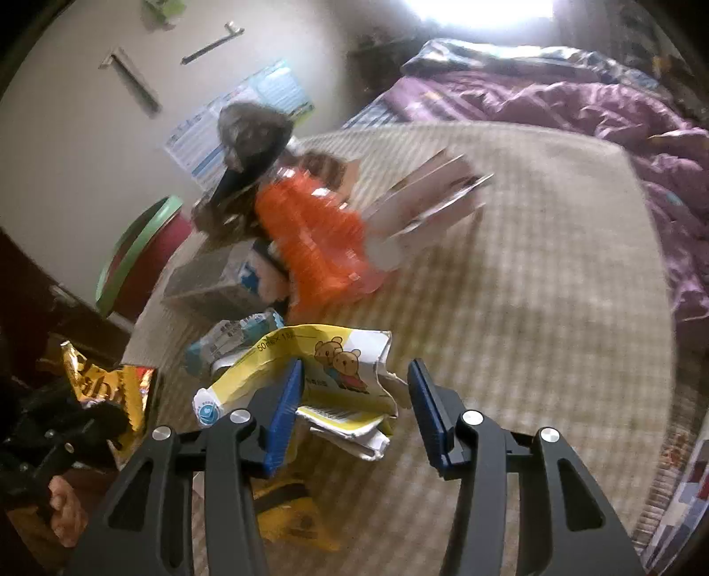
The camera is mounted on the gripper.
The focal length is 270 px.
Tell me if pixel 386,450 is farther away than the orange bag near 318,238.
no
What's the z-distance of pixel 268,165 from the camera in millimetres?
The camera is 204 mm from pixel 268,165.
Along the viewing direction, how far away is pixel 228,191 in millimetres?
I'd say 224 mm.
